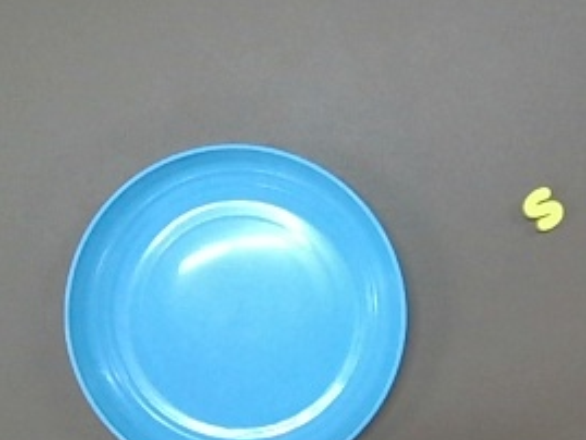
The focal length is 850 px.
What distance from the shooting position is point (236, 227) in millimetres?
511

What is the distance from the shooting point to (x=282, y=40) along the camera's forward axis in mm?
522

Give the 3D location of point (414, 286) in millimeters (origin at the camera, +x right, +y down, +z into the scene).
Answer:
(74, 41, 507)

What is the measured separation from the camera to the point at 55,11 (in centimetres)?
53.3

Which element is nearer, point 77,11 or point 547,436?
point 547,436

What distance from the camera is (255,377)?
0.505m

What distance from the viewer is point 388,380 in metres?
0.483

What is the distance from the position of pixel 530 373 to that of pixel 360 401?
0.346 ft

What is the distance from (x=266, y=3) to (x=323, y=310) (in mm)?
188

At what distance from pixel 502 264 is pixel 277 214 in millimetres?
138

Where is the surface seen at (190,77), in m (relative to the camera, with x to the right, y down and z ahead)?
(-0.061, -0.085, 0.524)

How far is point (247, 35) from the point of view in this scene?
52.3cm

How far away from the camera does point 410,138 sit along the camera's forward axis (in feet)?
1.681

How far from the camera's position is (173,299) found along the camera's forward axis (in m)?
0.511

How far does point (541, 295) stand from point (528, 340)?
0.029m

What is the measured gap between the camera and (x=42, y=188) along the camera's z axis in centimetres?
52.7

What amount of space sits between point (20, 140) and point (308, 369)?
0.730 feet

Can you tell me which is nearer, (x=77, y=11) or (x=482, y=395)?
(x=482, y=395)

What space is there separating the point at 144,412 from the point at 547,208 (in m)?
0.270

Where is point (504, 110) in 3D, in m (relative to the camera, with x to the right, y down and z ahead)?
(0.128, -0.066, 0.509)
